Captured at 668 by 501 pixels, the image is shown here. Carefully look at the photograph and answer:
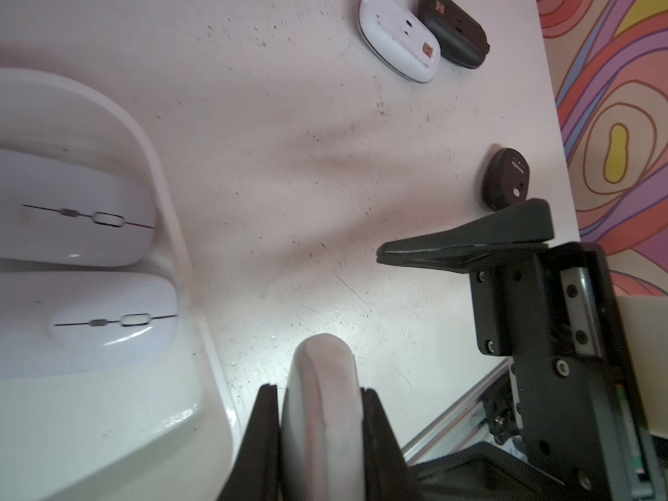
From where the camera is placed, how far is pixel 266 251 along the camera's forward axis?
0.245 m

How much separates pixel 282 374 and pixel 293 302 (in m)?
0.059

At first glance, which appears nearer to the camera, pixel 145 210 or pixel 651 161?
pixel 145 210

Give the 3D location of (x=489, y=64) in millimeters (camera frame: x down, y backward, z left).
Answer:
(-249, -395, -223)

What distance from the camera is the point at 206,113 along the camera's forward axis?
8.88 inches

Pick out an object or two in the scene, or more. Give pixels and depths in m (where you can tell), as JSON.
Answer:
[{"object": "storage box", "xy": [179, 244]}, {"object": "worktop", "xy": [303, 173], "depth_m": 0.262}]

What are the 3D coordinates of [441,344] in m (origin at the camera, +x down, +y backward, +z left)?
(0.106, -0.337, -0.129)

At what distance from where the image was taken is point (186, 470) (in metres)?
0.197

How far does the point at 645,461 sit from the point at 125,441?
0.291 m

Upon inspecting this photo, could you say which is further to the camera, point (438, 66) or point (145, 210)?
point (438, 66)

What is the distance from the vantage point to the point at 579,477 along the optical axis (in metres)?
0.130

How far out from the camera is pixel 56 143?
0.586 ft

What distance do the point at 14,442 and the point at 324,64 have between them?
1.150 ft

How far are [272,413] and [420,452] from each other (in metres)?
0.316

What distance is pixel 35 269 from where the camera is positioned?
6.61 inches

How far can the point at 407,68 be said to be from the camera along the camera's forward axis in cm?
30.6

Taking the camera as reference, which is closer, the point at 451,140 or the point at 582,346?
the point at 582,346

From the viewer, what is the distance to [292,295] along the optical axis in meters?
0.255
